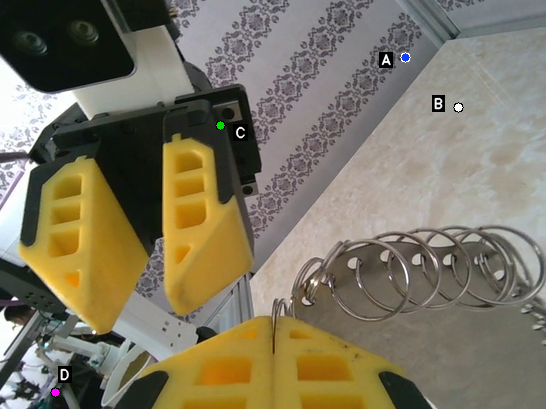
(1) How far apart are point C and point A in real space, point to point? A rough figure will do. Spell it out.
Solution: seventy-six centimetres
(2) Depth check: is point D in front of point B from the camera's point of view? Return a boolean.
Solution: false
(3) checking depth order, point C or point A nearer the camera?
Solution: point C
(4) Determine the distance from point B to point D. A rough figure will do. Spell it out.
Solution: three hundred ninety-three centimetres
